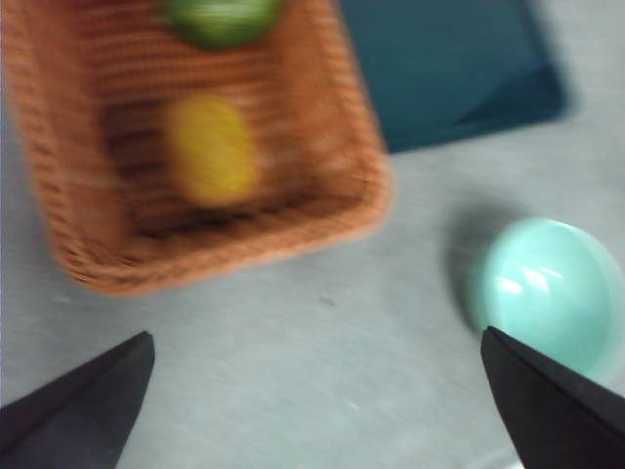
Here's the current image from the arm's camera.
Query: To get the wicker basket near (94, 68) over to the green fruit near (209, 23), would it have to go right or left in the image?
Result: right
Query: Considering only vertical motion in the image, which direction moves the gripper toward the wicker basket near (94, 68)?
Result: up
